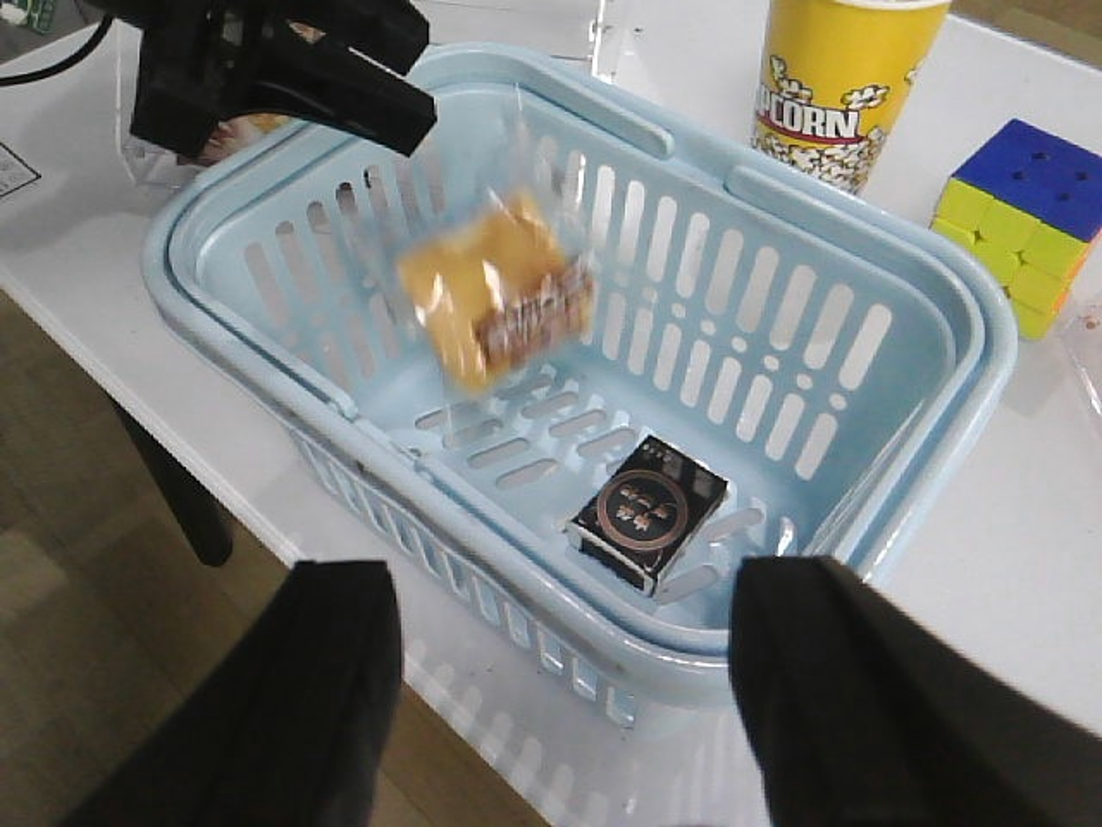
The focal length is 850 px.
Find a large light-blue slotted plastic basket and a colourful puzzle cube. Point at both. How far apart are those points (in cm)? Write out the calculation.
Large light-blue slotted plastic basket: pixel (794, 335), depth ≈ 41.4 cm
Colourful puzzle cube: pixel (1020, 205), depth ≈ 51.1 cm
Gap across the image ≈ 18.2 cm
Depth gap = 51.1 − 41.4 = 9.7 cm
Straight-line distance = √(gap across the image² + depth gap²) = √(18.2² + 9.7²) = 20.6 cm
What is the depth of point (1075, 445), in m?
0.518
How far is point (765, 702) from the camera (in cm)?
9.5
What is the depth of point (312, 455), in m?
0.457
